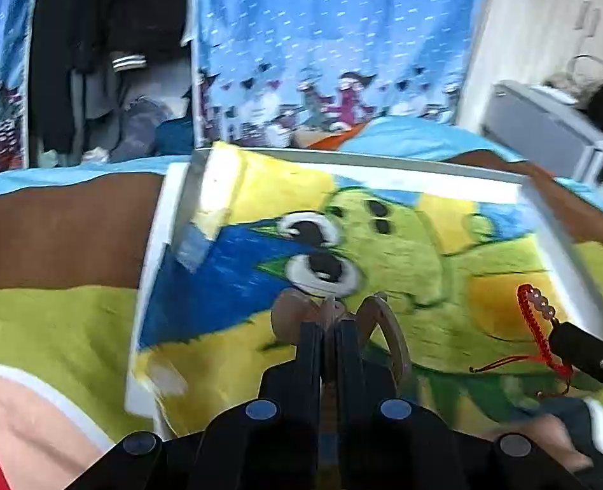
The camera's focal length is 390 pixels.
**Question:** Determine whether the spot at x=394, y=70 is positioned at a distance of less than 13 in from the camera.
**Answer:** No

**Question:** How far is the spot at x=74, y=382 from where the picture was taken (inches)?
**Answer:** 7.7 in.

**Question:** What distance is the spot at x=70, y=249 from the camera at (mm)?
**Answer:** Estimated at 269 mm.

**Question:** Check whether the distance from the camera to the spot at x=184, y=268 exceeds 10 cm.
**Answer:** Yes

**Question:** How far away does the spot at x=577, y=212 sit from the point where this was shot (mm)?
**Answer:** Its depth is about 431 mm.

